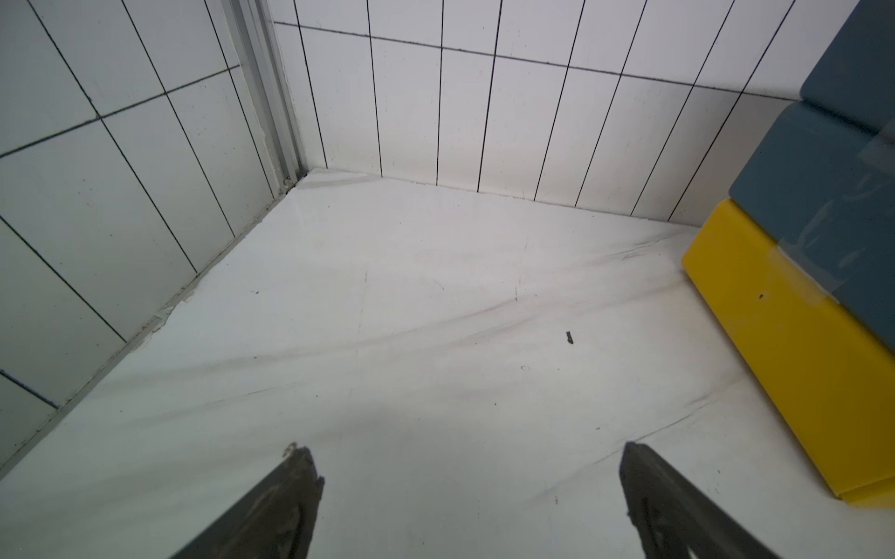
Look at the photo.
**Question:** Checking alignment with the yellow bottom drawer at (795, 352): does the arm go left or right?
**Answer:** Going by the photo, right.

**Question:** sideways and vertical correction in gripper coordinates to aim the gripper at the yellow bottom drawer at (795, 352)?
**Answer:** You'd move 22.4 centimetres right and 4.7 centimetres down.

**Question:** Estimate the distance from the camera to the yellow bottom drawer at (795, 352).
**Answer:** That's 20.9 centimetres.

